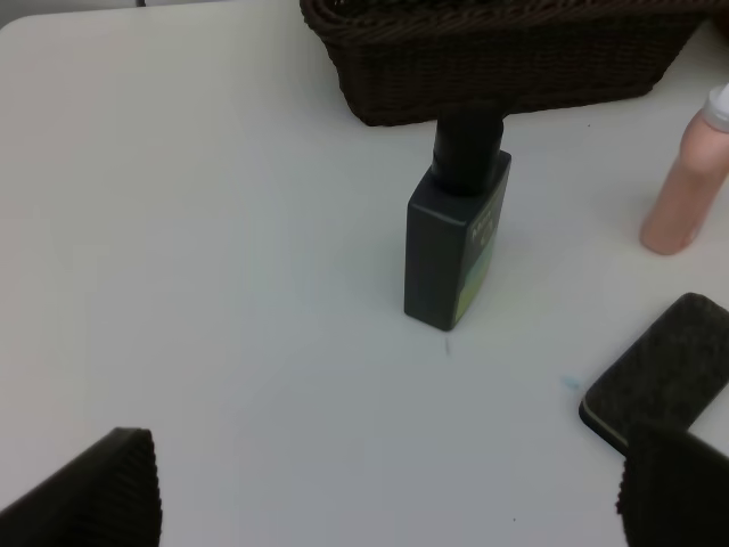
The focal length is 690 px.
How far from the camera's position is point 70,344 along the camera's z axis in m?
0.426

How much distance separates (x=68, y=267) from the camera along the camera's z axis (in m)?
0.462

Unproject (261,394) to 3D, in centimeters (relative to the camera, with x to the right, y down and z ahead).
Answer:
(-6.0, 7.2, 40.4)

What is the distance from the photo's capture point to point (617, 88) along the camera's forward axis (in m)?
0.541

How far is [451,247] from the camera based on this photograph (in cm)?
35.4

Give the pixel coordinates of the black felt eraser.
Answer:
(661, 370)

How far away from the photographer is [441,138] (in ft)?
1.083

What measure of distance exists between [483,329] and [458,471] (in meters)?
0.092

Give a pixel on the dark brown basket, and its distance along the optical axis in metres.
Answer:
(501,57), 0.491 metres

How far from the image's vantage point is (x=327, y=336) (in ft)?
1.401

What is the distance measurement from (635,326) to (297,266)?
8.50 inches

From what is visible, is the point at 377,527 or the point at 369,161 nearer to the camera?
the point at 377,527

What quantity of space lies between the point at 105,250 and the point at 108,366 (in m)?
0.091

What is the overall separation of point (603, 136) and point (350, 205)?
0.202 meters

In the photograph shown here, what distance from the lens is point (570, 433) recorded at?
1.269 feet

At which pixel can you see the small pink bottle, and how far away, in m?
(687, 188), 0.414 m

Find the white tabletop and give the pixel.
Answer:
(205, 228)

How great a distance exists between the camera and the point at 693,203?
1.381ft

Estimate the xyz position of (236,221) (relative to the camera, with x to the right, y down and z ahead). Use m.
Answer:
(-0.089, -0.035, 0.483)

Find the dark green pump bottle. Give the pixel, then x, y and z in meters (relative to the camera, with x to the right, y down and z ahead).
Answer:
(456,245), at (0.047, -0.013, 0.351)

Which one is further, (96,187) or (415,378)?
(96,187)

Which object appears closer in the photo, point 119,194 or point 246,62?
point 119,194
